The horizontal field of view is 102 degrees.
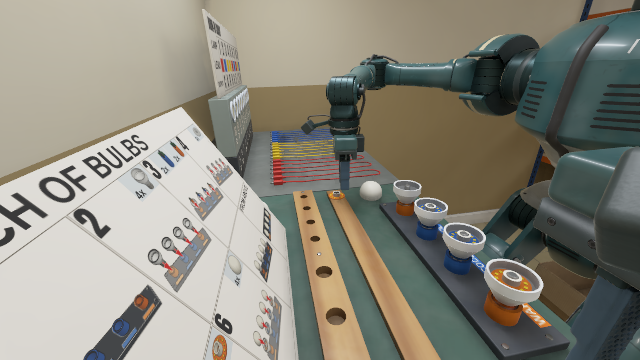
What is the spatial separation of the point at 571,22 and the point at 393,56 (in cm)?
111.3

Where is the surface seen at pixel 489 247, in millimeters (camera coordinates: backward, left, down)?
(-733, -477, 190)

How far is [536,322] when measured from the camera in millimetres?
331

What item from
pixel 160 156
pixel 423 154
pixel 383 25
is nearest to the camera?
pixel 160 156

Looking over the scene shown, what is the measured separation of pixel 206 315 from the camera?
0.218 meters

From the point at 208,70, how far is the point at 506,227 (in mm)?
1279

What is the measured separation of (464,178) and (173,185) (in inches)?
76.99

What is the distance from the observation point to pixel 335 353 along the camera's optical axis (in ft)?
0.973

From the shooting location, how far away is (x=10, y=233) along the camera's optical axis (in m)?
0.132

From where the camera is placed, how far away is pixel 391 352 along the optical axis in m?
0.315

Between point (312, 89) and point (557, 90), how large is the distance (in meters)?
1.139

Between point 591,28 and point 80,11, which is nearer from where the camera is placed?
point 80,11

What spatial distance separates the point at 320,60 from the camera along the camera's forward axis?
54.28 inches

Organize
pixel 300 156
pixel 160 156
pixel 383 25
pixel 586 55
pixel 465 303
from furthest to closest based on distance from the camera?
pixel 383 25, pixel 300 156, pixel 586 55, pixel 465 303, pixel 160 156

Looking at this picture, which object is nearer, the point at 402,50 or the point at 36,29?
the point at 36,29

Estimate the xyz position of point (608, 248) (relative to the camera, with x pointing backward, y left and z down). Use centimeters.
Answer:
(-6.3, -7.0, 1.7)

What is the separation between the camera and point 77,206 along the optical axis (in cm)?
17.2

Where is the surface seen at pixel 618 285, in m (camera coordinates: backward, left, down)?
(-0.127, -0.146, 0.051)

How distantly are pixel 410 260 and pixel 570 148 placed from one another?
0.339 meters

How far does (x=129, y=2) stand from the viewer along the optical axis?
52.6cm

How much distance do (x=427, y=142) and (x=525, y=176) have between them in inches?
35.26

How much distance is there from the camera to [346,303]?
0.358m
